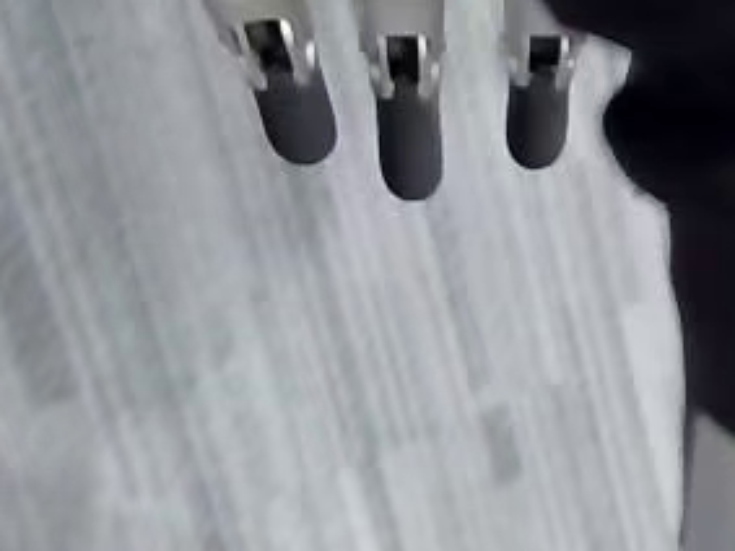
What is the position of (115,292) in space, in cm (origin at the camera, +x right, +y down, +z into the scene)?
(-17.4, 1.2, 59.2)

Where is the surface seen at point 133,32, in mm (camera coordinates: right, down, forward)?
(-165, -175, 607)

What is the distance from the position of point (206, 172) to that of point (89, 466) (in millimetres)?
225

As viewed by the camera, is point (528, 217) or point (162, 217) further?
point (528, 217)

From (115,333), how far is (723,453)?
1.865ft

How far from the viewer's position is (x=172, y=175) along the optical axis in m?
0.61

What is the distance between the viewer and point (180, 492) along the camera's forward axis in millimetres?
603

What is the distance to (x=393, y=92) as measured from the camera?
16.1cm

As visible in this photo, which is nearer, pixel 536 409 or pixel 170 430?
pixel 170 430

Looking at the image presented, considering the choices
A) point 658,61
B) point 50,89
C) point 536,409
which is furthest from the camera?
point 536,409

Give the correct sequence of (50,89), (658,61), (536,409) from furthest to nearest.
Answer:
(536,409) > (50,89) > (658,61)

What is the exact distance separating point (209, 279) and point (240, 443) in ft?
0.42

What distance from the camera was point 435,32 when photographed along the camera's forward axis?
0.488 feet

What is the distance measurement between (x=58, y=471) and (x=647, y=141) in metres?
0.58

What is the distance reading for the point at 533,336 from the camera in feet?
2.47

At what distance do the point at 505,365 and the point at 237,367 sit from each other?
0.25 meters

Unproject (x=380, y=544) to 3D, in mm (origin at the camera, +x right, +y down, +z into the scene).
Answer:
(13, 226, 665)

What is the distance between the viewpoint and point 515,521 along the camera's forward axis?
2.380ft

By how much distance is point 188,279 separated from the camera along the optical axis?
2.008 ft

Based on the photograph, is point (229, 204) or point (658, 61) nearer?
point (658, 61)

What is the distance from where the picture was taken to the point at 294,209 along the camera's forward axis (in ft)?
2.14

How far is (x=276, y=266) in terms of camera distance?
64.2 centimetres

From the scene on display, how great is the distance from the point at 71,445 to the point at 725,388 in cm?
57.7
